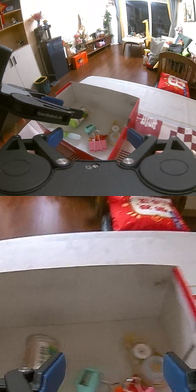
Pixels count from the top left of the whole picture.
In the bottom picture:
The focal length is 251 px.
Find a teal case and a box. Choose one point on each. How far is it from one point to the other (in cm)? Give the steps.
Teal case: at (86, 381), depth ≈ 29.7 cm
Box: at (71, 283), depth ≈ 31.8 cm
Difference across the image ≈ 12.3 cm
Depth difference = 31.8 - 29.7 = 2.1 cm
Distance = √(difference across the image² + depth difference²) = √(12.3² + 2.1²) = 12.5 cm
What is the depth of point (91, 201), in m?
2.272
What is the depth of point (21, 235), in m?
1.812
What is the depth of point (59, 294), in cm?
32.6
